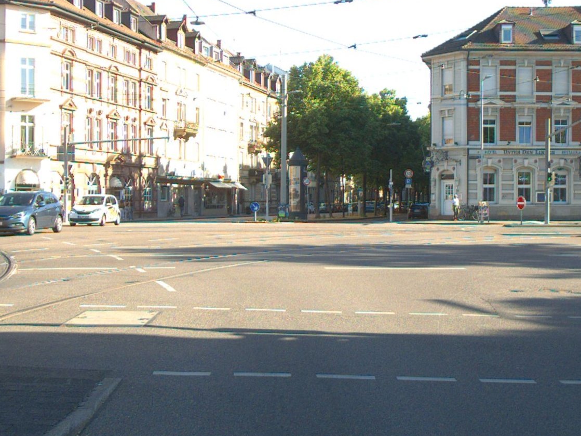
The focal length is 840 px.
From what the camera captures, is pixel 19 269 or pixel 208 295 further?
pixel 19 269

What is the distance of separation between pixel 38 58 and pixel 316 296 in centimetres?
5060

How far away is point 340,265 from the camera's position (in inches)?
688

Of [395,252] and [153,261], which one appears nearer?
[153,261]

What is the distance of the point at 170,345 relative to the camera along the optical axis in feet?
27.0

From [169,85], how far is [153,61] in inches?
151

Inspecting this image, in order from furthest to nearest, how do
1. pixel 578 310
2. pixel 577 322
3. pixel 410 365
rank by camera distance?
pixel 578 310 → pixel 577 322 → pixel 410 365

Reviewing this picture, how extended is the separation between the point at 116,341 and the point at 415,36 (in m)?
16.4

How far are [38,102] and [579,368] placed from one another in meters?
54.5

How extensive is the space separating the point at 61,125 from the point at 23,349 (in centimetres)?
5502

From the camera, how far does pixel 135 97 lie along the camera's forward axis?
72.5m

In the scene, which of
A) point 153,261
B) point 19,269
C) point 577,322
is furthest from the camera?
point 153,261

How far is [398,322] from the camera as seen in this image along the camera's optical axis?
9.98m

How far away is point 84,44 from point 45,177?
36.3 feet

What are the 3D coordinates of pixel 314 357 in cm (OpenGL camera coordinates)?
(23, -123, -785)

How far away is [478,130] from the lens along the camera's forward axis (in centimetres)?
5773

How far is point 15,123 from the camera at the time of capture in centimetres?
5717

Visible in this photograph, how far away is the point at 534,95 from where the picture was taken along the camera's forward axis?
5762 cm

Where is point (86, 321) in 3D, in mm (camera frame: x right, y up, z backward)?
(-2282, -1100, -9435)

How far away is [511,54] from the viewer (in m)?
57.6

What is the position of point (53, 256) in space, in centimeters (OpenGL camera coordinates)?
(-539, -84, -1912)

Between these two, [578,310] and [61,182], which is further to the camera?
[61,182]

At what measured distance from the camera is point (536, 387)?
678 centimetres
